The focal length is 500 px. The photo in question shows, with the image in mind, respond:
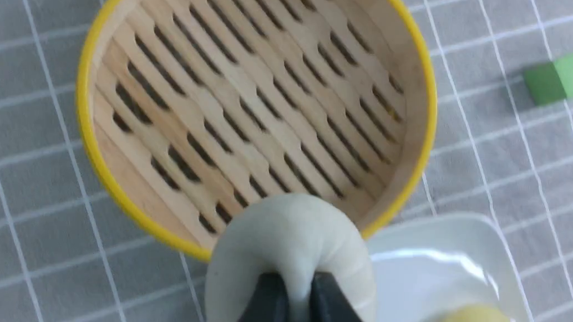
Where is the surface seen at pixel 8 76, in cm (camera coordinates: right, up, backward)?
(-18.2, 5.6, -32.7)

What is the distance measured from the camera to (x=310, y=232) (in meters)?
0.110

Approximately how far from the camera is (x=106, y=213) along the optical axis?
330 mm

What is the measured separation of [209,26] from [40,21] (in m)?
0.113

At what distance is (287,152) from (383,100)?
3.04 inches

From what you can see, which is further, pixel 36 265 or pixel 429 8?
pixel 429 8

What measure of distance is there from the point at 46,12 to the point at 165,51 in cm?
8.8

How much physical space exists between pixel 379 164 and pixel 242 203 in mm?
97

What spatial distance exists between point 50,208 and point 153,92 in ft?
0.333

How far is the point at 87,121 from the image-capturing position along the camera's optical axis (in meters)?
0.273

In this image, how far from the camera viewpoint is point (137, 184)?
0.974 ft

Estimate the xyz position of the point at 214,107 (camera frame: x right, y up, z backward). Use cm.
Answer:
(-4.7, 3.5, -32.8)

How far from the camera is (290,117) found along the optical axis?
337mm

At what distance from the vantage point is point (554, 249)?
40.9 cm

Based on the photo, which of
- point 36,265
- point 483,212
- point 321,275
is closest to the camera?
point 321,275

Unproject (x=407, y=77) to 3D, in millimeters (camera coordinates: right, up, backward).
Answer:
(80, 56, -337)

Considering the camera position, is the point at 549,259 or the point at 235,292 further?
the point at 549,259

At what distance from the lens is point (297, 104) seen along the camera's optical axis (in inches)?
13.40

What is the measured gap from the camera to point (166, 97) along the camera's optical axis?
0.320 meters

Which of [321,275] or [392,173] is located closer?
[321,275]

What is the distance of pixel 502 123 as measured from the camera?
0.411 metres

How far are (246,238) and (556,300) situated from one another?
37.9cm

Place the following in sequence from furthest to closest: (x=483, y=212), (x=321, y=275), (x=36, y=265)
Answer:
(x=483, y=212)
(x=36, y=265)
(x=321, y=275)
